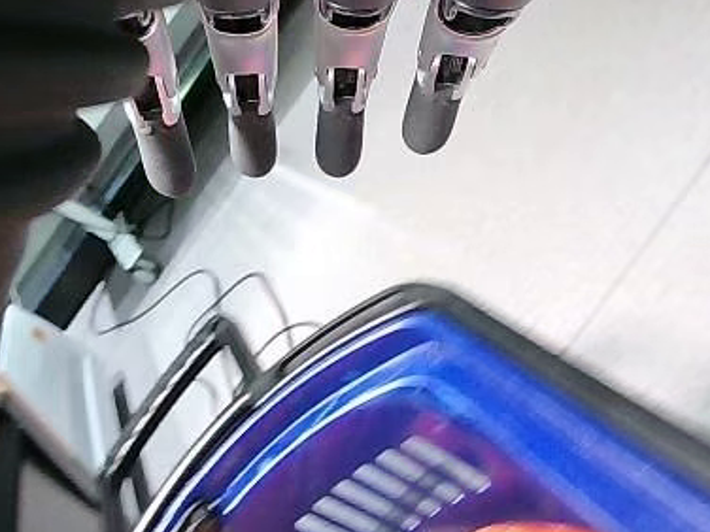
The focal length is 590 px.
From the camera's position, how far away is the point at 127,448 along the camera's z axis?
363 millimetres

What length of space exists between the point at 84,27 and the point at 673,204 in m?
0.607

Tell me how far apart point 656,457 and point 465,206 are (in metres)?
0.595

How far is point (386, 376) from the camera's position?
262 millimetres

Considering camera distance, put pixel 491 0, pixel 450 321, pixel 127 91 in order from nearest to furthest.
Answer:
pixel 127 91 → pixel 491 0 → pixel 450 321

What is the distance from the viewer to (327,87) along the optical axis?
16.4 cm

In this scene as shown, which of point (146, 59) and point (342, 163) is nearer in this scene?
point (146, 59)

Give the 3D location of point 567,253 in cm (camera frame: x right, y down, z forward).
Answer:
(20.8, -1.1, 62.1)

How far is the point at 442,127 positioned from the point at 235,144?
0.060 m

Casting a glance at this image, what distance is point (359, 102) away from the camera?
0.168 metres

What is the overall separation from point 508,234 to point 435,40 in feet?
1.824

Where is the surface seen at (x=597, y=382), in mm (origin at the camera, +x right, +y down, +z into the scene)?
(76, 37, 196)

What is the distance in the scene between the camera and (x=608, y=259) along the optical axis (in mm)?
590

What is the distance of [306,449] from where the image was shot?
0.930 feet

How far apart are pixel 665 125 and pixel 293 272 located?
540 millimetres

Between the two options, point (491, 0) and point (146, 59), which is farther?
point (491, 0)

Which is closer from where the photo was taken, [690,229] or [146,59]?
[146,59]

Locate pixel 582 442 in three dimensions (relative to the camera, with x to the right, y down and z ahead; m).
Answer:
(0.068, 0.053, 0.184)

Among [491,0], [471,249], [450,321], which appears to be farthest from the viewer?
[471,249]

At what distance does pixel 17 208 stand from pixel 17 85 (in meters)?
0.011

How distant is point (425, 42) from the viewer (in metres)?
0.152

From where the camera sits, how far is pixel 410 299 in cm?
25.8

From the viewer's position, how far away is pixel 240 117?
169mm
